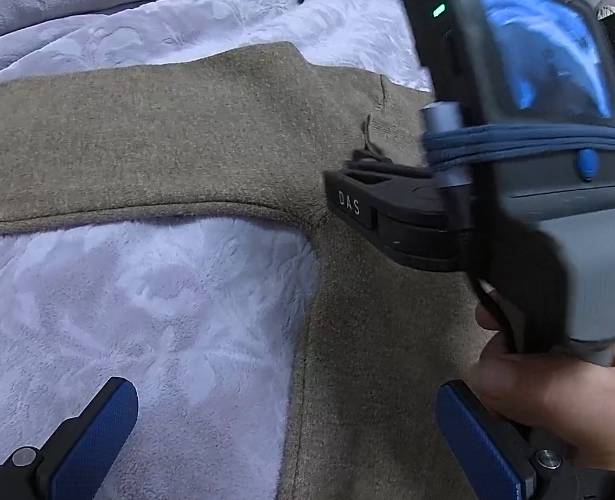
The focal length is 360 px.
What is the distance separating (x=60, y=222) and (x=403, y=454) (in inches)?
8.15

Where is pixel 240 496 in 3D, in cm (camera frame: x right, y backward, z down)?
(-2.6, -12.1, 10.1)

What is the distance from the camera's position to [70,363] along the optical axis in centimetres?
12.3

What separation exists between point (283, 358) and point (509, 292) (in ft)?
0.36

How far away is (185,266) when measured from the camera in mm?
165

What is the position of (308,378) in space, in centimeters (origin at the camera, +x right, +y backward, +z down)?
(0.1, -15.5, 5.8)

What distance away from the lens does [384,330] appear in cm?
18.0

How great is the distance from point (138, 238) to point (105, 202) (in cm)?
2.7

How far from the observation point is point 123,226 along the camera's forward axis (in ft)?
0.54

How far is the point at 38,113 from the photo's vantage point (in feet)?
0.55

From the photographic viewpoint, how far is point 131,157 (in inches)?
6.94

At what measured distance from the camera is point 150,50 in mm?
236

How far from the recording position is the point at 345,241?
194 mm

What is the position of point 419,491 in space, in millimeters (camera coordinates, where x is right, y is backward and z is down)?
(57, -140, 116)

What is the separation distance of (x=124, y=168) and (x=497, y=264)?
17.8cm

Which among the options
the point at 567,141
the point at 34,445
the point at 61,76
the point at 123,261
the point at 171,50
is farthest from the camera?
the point at 171,50

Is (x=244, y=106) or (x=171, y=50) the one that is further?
(x=171, y=50)

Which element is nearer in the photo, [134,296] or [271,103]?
[134,296]

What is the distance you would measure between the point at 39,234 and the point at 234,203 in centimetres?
10.6

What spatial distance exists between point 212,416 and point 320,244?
106 mm

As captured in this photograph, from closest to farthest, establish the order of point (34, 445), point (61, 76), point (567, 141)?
1. point (567, 141)
2. point (34, 445)
3. point (61, 76)

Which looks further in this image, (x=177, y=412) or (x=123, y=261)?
(x=123, y=261)

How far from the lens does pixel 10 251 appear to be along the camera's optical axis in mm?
136
